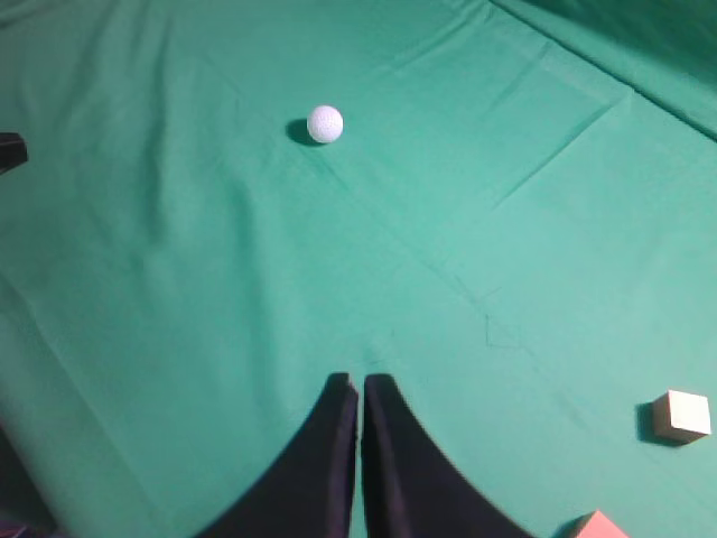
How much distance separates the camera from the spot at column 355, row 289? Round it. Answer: 54 centimetres.
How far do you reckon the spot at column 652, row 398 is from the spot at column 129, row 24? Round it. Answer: 75 centimetres.
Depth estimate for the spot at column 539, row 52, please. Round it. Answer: 73 centimetres.
